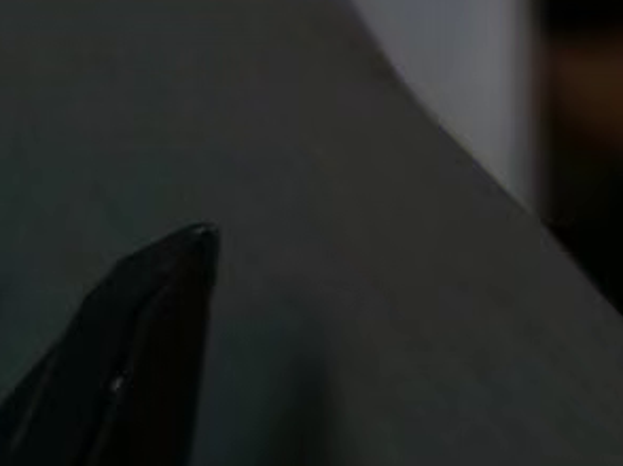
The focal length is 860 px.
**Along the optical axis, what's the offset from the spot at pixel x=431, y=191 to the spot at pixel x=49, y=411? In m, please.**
-0.126 metres

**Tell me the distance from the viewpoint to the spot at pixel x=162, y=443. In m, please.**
0.091 metres

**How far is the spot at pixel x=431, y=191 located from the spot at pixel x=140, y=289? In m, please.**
0.123 metres

